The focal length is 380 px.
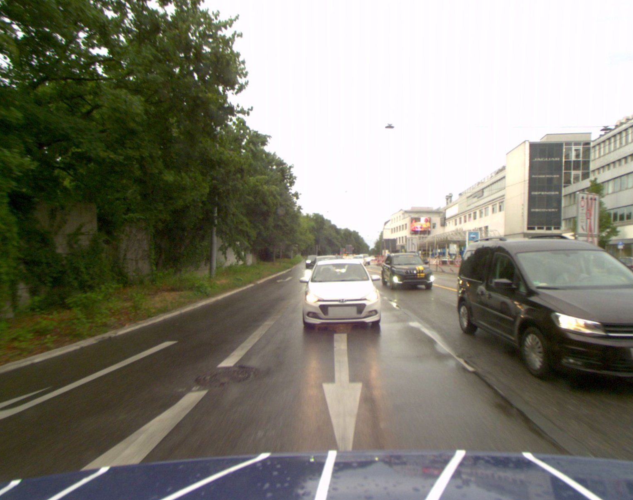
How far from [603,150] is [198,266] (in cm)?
5748

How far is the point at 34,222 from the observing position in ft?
36.0

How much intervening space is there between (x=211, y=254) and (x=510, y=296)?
2091 cm

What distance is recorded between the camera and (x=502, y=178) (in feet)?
219

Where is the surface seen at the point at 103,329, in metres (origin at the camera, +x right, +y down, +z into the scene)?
(-5.00, 1.91, 9.20)

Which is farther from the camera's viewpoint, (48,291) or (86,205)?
(86,205)

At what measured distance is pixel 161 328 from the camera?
9.96 m

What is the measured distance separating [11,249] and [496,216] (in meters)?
73.8

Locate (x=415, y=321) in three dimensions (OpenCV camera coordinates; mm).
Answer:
(2490, 1759, 9213)

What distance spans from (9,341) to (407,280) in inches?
501

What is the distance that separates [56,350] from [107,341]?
100 centimetres

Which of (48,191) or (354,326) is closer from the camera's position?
(354,326)

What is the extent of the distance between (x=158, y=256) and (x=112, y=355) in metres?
14.2

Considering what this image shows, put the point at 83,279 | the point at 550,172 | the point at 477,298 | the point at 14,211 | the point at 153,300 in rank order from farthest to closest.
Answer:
1. the point at 550,172
2. the point at 153,300
3. the point at 83,279
4. the point at 14,211
5. the point at 477,298

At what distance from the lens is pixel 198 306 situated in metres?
13.1

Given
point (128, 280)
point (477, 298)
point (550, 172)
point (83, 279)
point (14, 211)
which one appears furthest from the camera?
point (550, 172)

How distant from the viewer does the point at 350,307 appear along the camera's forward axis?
8021mm

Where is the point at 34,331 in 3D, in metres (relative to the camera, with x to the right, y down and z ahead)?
(-5.57, 1.62, 7.77)

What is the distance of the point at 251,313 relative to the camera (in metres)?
11.7

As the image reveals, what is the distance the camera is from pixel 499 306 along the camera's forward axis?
5371 millimetres

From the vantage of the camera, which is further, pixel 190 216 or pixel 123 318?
pixel 190 216

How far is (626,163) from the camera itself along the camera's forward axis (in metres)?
46.7

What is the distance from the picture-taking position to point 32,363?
6868mm
